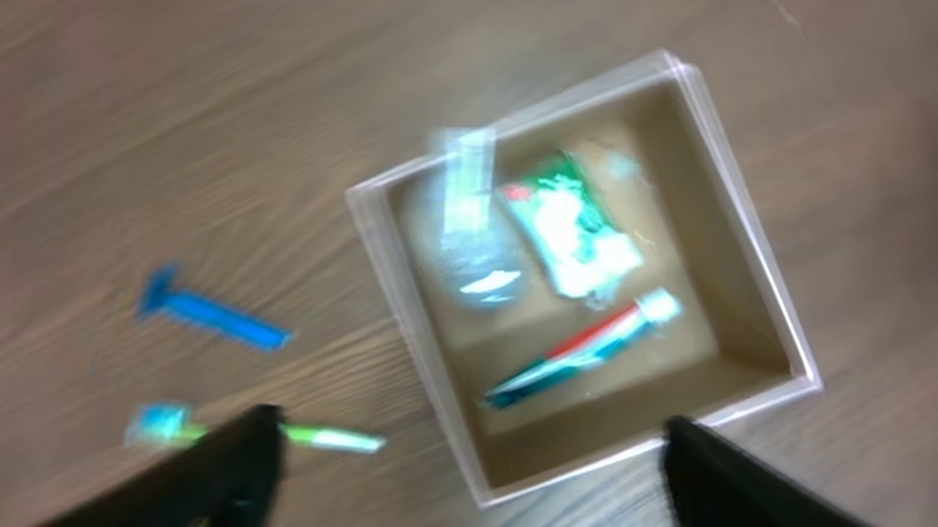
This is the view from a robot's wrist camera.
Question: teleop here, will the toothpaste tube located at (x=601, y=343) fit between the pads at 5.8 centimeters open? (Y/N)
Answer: Y.

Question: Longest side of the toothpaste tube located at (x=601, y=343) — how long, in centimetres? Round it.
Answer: ~15 centimeters.

